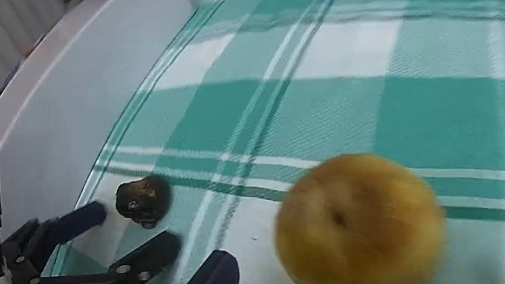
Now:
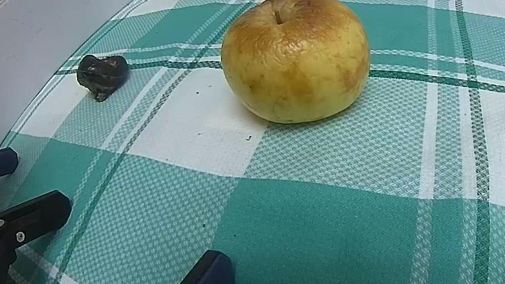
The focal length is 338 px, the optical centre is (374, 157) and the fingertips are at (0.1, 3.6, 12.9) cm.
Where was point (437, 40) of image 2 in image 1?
out of view
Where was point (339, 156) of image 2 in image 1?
out of view
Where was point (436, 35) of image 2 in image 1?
out of view
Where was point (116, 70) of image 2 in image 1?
[158, 201]
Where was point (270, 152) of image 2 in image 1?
out of view
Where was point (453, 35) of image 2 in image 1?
out of view
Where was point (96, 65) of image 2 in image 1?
[135, 198]
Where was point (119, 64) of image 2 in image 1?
[159, 191]
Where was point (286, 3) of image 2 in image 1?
[340, 189]
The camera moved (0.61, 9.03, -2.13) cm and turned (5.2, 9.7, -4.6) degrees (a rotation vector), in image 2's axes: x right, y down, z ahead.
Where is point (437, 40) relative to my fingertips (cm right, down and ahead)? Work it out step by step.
Same point in image 1: out of view, so can't triangulate
Depth ≈ 20.8 cm
Right of the camera ≈ 4.1 cm
Down from the camera ≈ -7.6 cm
Offset = (right, down, depth) − fingertips = (4.1, -7.6, 20.8) − (0.1, 3.6, 12.9) = (4.0, -11.2, 7.9) cm
Between the fingers? no
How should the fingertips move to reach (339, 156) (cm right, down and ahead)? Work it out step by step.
Same point in image 1: out of view, so can't triangulate
Depth ≈ 14.3 cm
Right of the camera = (x − centre x) × depth / focal length = (339 − 374) × 14.3 / 338 = -1.5 cm
Down from the camera = (y − centre y) × depth / focal length = (156 − 157) × 14.3 / 338 = 0.0 cm
Offset = (right, down, depth) − fingertips = (-1.5, 0.0, 14.3) − (0.1, 3.6, 12.9) = (-1.6, -3.6, 1.4) cm
Between the fingers? no
